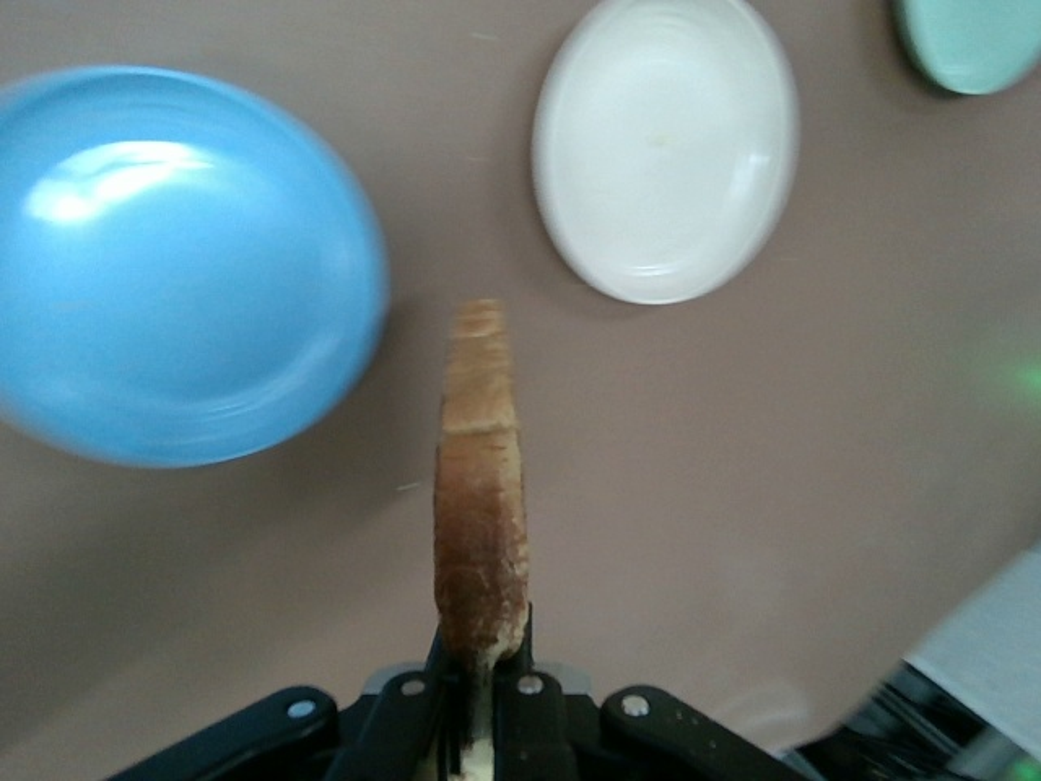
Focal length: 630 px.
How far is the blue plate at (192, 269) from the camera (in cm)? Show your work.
Physical size ~ 20.1 cm
Opposite edges: (193, 75), (193, 464)
Apparent size = 464 - 75 = 389 px
Depth = focal length * physical size / apparent size = 630 * 20.1 / 389 = 32.6 cm
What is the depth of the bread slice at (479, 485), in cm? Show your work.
Physical size ~ 1.7 cm
Opposite edges: (435, 485), (522, 485)
Apparent size = 522 - 435 = 87 px
Depth = focal length * physical size / apparent size = 630 * 1.7 / 87 = 12.3 cm
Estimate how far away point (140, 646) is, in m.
0.396
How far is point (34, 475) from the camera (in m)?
0.341
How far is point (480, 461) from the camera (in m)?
0.122
